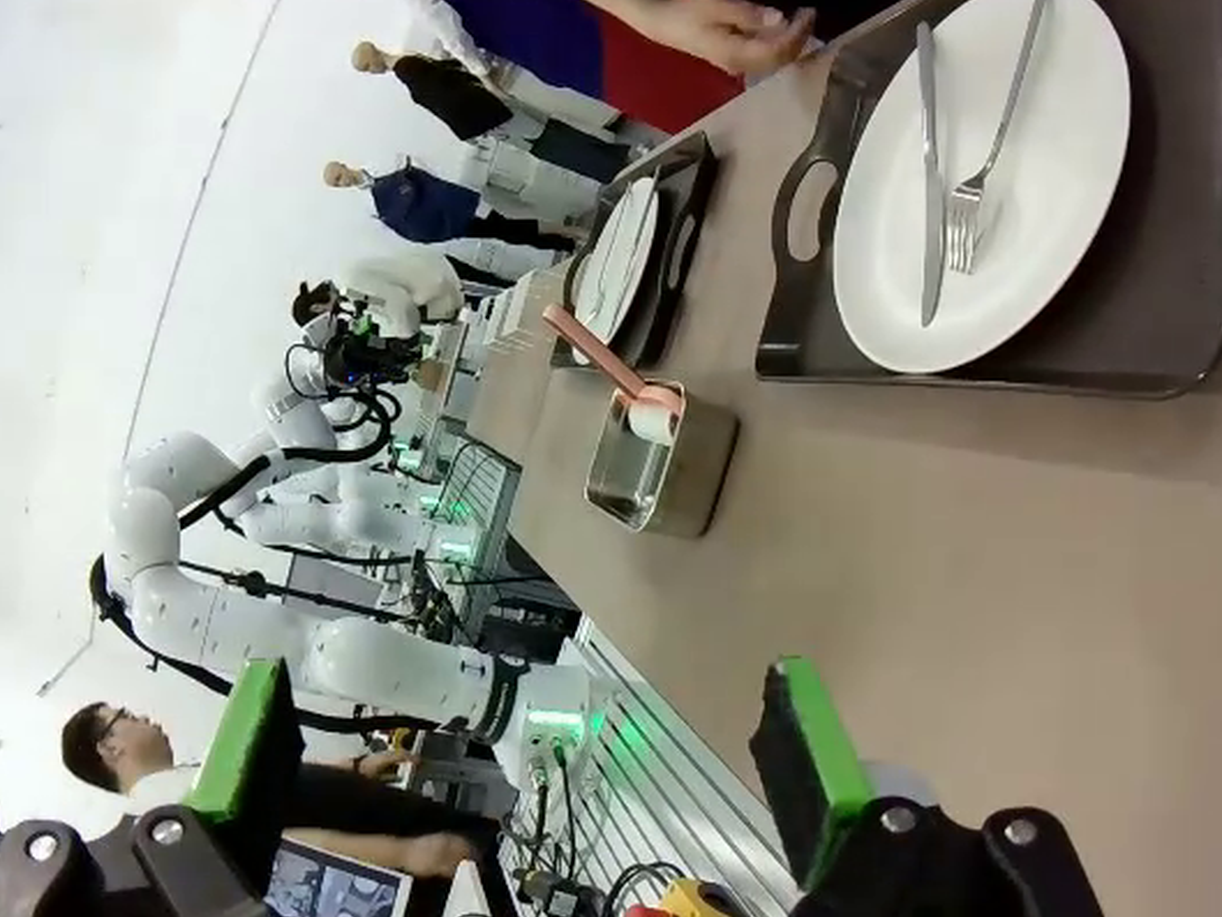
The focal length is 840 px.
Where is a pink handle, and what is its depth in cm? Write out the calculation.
Position in the image: (555, 315)
Edges: (546, 307), (641, 392)
Apparent size = √((641 - 546)² + (392 - 307)²) = 127 px
Actual size ≈ 10.8 cm
Distance from the camera = focal length · actual size / apparent size = 840 · 10.8 / 127 = 71.4 cm
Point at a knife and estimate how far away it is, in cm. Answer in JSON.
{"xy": [925, 35], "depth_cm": 49.1}
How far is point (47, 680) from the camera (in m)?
4.220
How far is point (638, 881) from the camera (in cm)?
86.7
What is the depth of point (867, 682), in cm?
43.2
